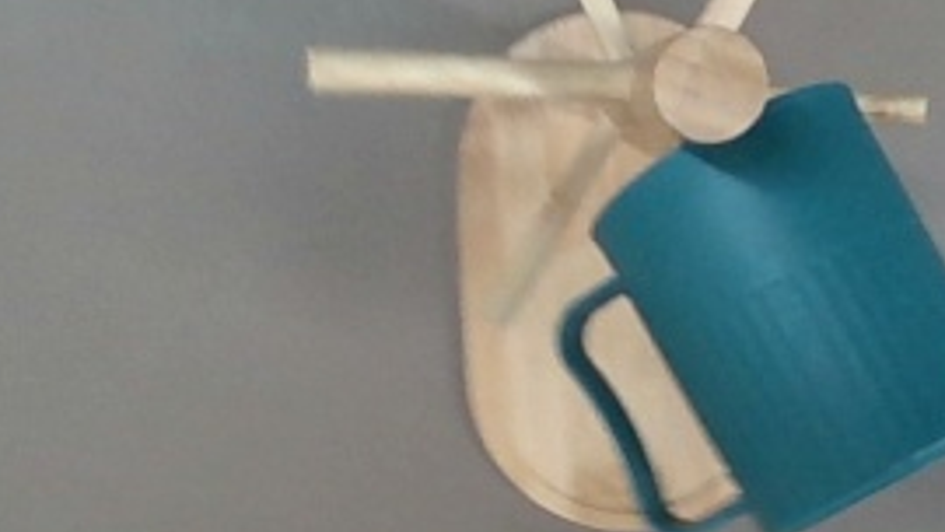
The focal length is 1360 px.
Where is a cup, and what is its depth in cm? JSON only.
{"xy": [810, 320], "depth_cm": 33.1}
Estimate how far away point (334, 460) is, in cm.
57.9
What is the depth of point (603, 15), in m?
0.433
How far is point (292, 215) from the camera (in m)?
0.565
